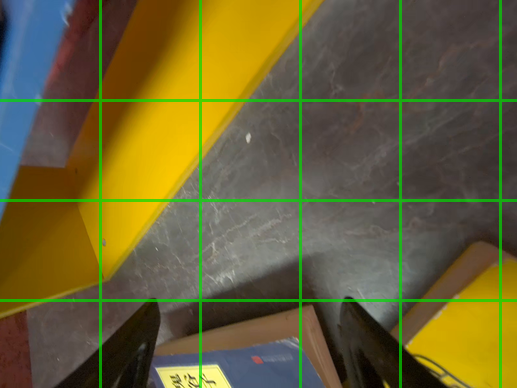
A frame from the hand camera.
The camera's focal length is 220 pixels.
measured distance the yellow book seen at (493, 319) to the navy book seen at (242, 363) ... 0.143 metres
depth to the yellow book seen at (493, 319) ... 0.114 metres
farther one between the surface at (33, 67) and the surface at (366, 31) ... the surface at (366, 31)
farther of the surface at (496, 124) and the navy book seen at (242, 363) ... the navy book seen at (242, 363)
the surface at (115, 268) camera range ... 0.296 metres
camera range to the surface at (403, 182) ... 0.147 metres
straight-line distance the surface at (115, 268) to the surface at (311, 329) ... 0.281 metres
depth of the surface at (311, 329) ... 0.142 metres
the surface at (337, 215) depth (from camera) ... 0.166 metres
